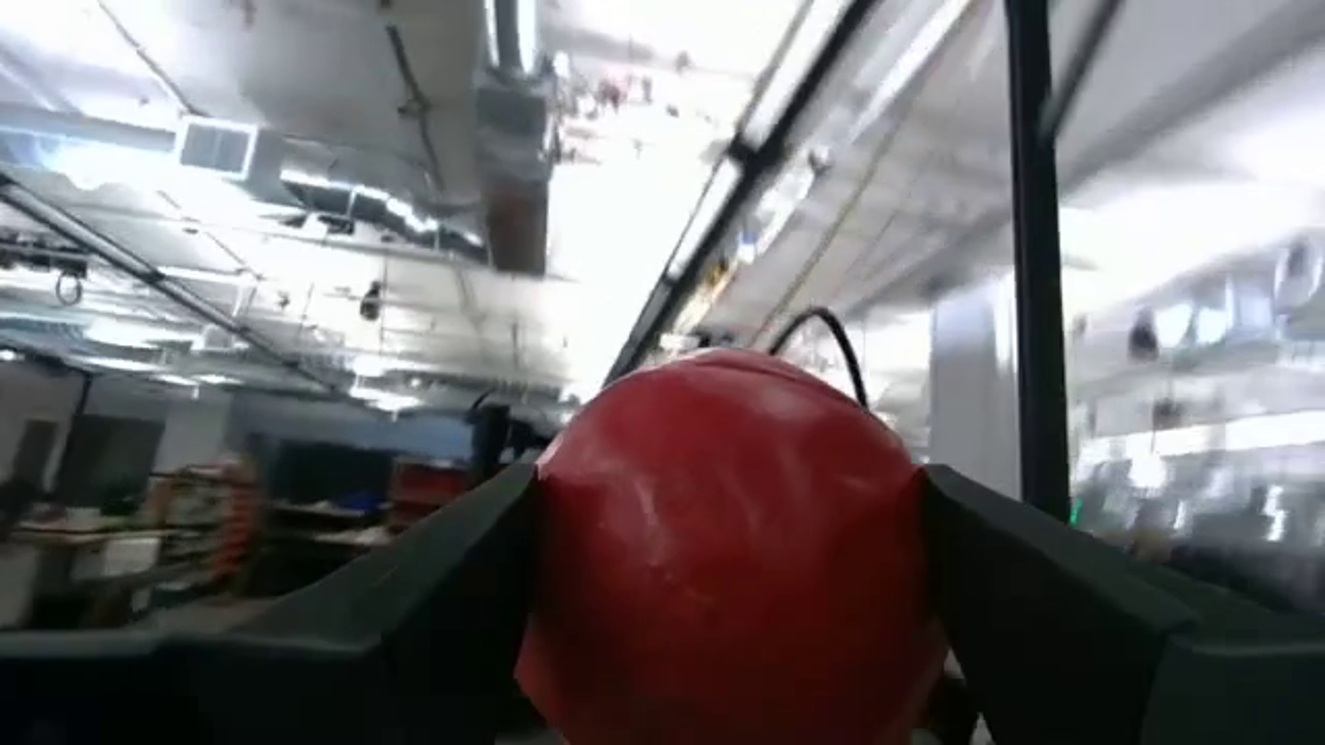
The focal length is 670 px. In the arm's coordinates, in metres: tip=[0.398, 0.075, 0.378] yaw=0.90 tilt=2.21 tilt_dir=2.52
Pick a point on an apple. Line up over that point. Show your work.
Apple: at (723, 549)
Where the gripper would land: (730, 495)
Gap right in the image ≈ -0.002 m
Gap up in the image ≈ -0.017 m
Image right, in the arm's axes = (cos(yaw), sin(yaw)) = (cos(0.90), sin(0.90)) = (0.622, 0.783)
Image up, in the arm's axes = (-sin(yaw), cos(yaw)) = (-0.783, 0.622)
Move = gap right × image right + gap up × image up = -0.002 × (0.622, 0.783) + (-0.017) × (-0.783, 0.622) = (0.012, -0.012) m
Goal = tip + move = (0.398, 0.075) + (0.012, -0.012) = (0.410, 0.063) m
Distance to move = √(0.012² + (-0.012)²) = 0.017 m
Lined up already (within 0.02 m)? 0.017 < 0.02, so yes
